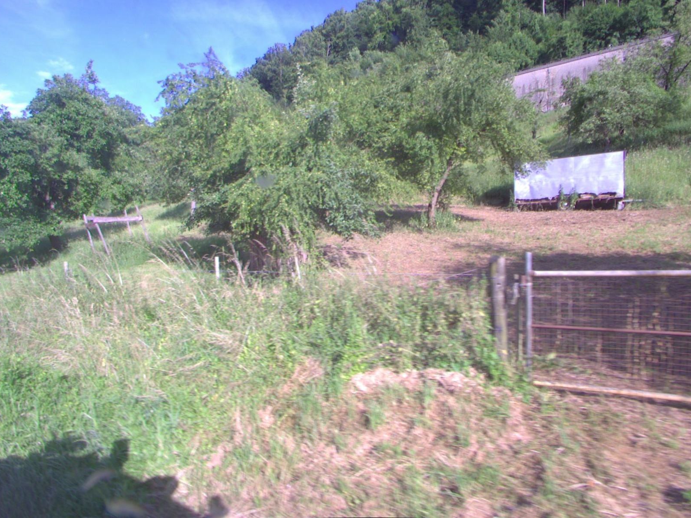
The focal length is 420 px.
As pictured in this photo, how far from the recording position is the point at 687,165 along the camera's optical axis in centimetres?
2133

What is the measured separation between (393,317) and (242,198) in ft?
16.4

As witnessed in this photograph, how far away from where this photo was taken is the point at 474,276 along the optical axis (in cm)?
1050

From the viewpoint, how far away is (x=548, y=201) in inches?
798

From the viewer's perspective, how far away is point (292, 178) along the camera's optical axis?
9.19 metres

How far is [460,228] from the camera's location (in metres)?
16.9

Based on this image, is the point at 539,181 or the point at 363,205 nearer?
the point at 363,205

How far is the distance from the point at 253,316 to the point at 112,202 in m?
18.9

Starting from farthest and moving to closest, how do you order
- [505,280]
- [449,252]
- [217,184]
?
[449,252] → [217,184] → [505,280]

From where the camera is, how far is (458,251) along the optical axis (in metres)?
13.8

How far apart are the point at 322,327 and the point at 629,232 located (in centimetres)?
1355

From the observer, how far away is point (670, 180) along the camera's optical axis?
20.6m

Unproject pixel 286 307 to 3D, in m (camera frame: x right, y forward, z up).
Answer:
(-0.79, 5.78, -0.64)

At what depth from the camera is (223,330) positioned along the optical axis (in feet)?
18.9

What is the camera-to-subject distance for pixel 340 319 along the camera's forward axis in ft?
17.7

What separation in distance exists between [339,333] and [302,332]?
45 centimetres

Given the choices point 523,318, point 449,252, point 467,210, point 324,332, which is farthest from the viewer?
point 467,210

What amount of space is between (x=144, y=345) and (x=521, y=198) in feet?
63.2

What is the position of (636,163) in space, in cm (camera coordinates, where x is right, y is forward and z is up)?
(1635, 2303, 515)

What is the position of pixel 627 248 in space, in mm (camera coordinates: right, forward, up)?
(8142, 11812, 286)

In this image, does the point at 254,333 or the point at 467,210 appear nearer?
the point at 254,333

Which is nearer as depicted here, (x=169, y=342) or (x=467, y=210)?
(x=169, y=342)

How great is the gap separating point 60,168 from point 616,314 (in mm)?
21473
